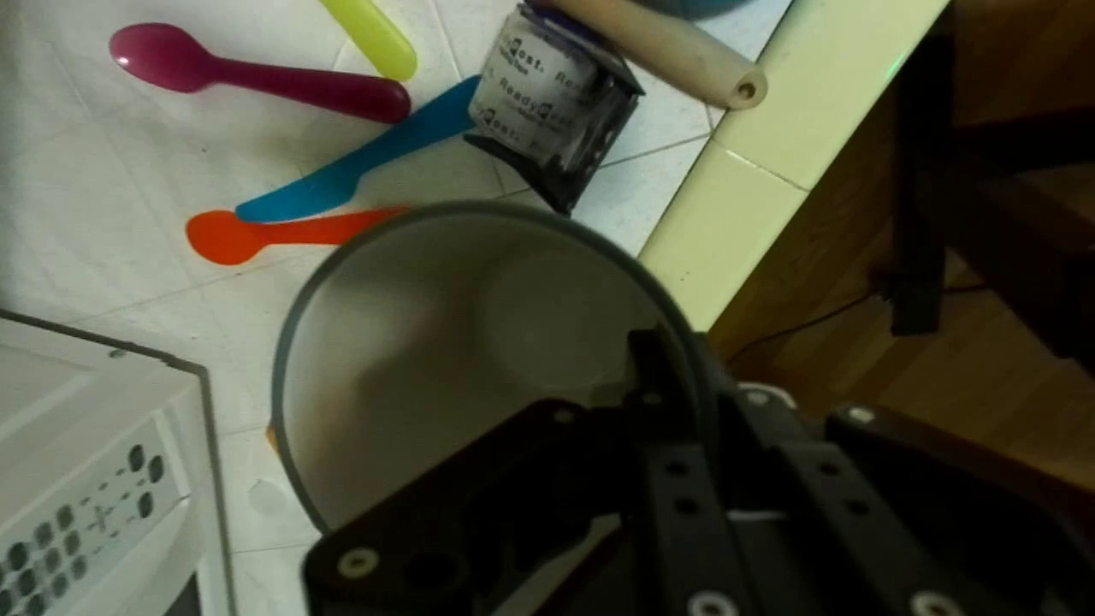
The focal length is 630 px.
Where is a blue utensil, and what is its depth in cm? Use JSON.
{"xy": [321, 191], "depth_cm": 34.5}
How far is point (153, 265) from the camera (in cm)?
39.2
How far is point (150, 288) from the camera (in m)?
0.400
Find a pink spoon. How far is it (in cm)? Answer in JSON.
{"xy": [157, 52], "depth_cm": 31.5}
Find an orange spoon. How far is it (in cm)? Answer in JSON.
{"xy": [226, 238], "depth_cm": 37.1}
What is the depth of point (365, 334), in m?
0.191
